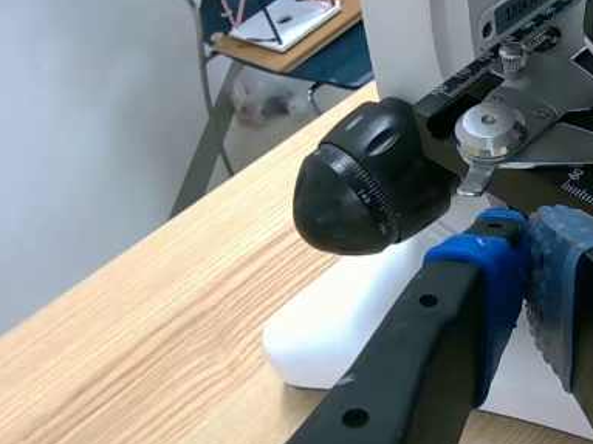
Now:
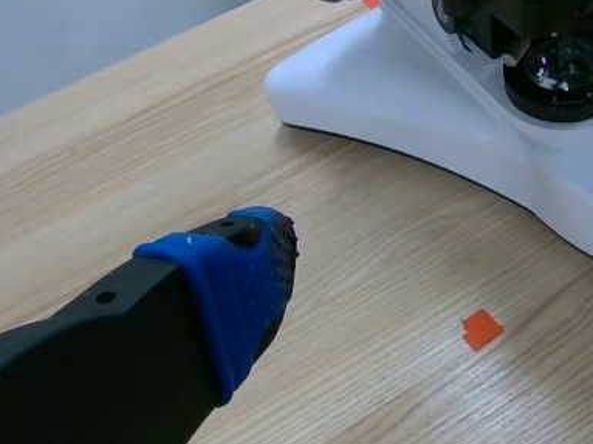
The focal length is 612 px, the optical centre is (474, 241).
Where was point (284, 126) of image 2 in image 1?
[290, 387]
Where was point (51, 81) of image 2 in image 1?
out of view
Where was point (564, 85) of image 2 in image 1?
out of view
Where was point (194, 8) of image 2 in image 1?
[90, 161]
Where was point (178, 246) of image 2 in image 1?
on the gripper
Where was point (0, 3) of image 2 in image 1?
out of view
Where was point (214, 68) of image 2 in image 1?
[170, 306]
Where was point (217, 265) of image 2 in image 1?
on the gripper
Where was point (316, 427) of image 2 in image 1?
out of view
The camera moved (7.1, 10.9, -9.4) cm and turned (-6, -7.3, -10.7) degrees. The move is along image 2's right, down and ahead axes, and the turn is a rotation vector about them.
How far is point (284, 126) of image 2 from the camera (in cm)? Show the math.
Same point in image 1: (290, 387)
Lens distortion: small
With the camera's turn undone = (290, 387) rotated by (6, 7.3, 10.7) degrees = (357, 290)
Shift in y = 290 - 126 = 164 px
Pixels from centre = 290 - 241 = 49 px
Depth = (focal length × move down - pixels from centre × move ahead) / shift = (612 × 10.9 - 49 × (-9.4)) / 164 = (6670.8 - (-460.6)) / 164 = 7131.4 / 164 = 43.5 cm
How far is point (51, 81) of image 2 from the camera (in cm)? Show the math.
Same point in image 1: out of view, so can't triangulate
Estimated depth ≈ 116.9 cm
